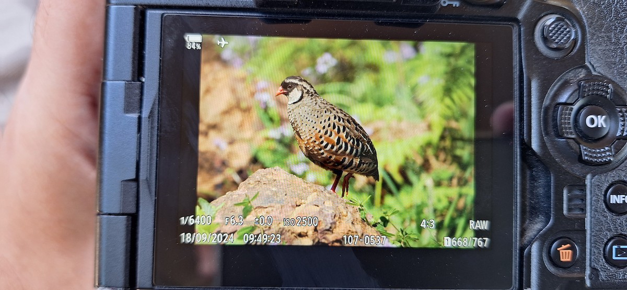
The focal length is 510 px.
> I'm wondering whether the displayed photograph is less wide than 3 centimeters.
No.
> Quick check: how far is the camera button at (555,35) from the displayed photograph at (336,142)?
4.9 centimeters.
